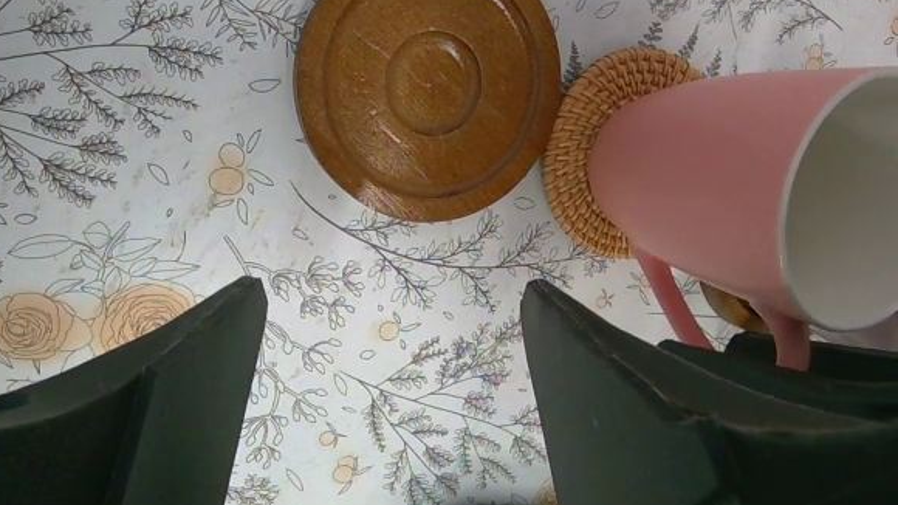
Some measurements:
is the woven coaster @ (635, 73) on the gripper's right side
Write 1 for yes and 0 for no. 1
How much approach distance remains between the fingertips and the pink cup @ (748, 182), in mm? Looks like 38 mm.
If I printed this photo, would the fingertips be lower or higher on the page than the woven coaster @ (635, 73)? The fingertips are lower in the photo.
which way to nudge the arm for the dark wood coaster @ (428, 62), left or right It's right for the dark wood coaster @ (428, 62).
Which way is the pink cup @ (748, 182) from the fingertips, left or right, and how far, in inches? It's 4.1 in to the right.
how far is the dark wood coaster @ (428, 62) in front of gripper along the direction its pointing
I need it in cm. Roughly 11.5 cm.
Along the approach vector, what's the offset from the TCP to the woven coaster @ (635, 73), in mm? Looks like 136 mm.
